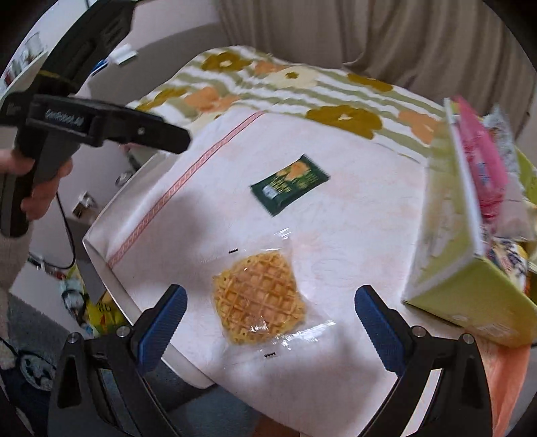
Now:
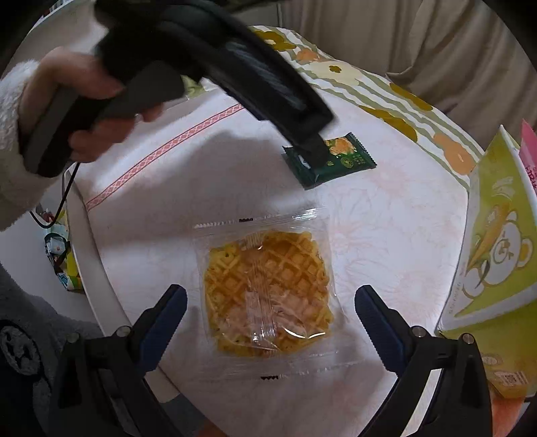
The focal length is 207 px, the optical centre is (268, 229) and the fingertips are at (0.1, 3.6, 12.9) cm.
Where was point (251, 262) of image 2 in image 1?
[241, 280]
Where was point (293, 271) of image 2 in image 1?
[270, 280]
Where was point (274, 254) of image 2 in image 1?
[255, 272]
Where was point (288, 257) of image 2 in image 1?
[264, 272]
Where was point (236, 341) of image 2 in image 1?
[242, 333]
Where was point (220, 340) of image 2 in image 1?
[231, 335]
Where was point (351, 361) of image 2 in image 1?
[326, 334]
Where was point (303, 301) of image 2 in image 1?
[279, 299]
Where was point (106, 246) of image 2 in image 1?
[136, 292]
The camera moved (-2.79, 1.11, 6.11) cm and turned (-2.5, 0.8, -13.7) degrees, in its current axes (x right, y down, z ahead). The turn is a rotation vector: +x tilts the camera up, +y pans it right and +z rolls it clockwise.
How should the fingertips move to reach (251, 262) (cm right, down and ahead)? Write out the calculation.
Same point in image 1: (241, 280)
Lens distortion: small
Without the rotation = (241, 280) rotated by (2.5, -0.8, 13.7) degrees = (228, 263)
Shift in x = 228 - 251 = -23 px
Pixels from centre = 228 - 268 = -40 px
Depth = (focal length * move right - pixels from centre * move ahead) / shift = (207 * (-2.79) - (-40) * 6.11) / (-23) = (-577.53 - (-244.4)) / (-23) = -333.13 / (-23) = 14.5 cm
Right of the camera = (x - centre x) * depth / focal length = (251 - 268) * 14.5 / 207 = -1.2 cm
Down from the camera = (y - centre y) * depth / focal length = (262 - 229) * 14.5 / 207 = 2.3 cm
Offset = (right, down, depth) - fingertips = (-1.2, 2.3, 14.5) - (0.1, 3.6, 12.9) = (-1.3, -1.3, 1.6) cm
If I closed now, would that point be between the fingertips? no
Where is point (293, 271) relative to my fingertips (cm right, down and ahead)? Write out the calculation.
Same point in image 1: (270, 280)
Lens distortion: small
Without the rotation = (270, 280) rotated by (2.5, -0.8, 13.7) degrees = (256, 269)
Shift in x = 256 - 293 = -37 px
Pixels from centre = 256 - 268 = -12 px
Depth = (focal length * move right - pixels from centre * move ahead) / shift = (207 * (-2.79) - (-12) * 6.11) / (-37) = (-577.53 - (-73.32)) / (-37) = -504.21 / (-37) = 13.6 cm
Right of the camera = (x - centre x) * depth / focal length = (293 - 268) * 13.6 / 207 = 1.6 cm
Down from the camera = (y - centre y) * depth / focal length = (271 - 229) * 13.6 / 207 = 2.8 cm
Offset = (right, down, depth) - fingertips = (1.6, 2.8, 13.6) - (0.1, 3.6, 12.9) = (1.5, -0.8, 0.7) cm
If I closed now, would that point be between the fingertips? maybe
